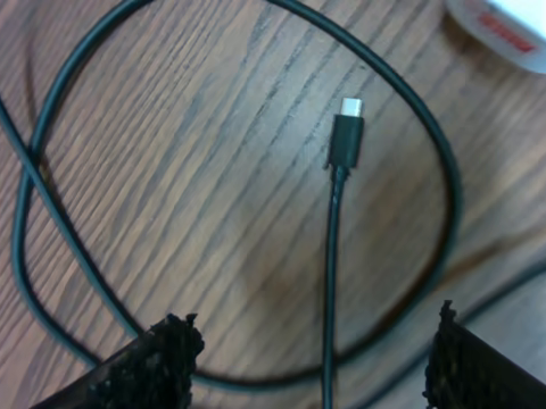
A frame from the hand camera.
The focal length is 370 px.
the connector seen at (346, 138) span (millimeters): 27
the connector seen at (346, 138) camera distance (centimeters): 14.7
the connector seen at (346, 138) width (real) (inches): 0.4
